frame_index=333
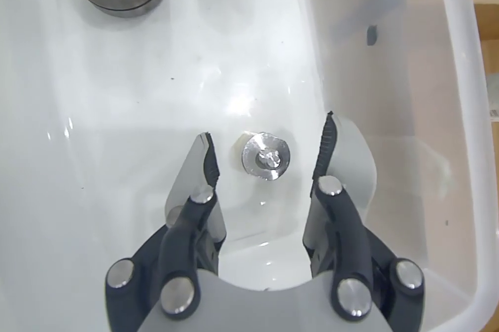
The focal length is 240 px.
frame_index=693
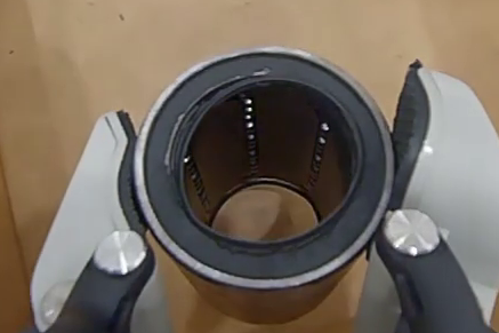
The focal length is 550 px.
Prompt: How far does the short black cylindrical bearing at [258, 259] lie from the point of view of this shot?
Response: 0.098 metres

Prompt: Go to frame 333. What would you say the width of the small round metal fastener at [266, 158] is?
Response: 0.025 metres

